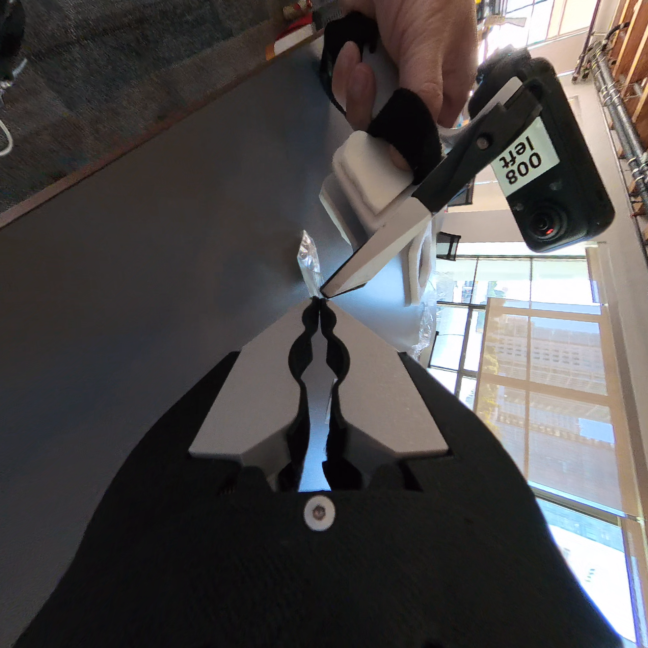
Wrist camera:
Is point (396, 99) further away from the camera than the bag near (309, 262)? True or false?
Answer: False
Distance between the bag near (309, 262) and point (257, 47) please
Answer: 1948 mm
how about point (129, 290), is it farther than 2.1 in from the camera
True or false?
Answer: True
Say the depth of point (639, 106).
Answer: 4303 mm
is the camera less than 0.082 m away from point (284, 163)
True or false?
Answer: False
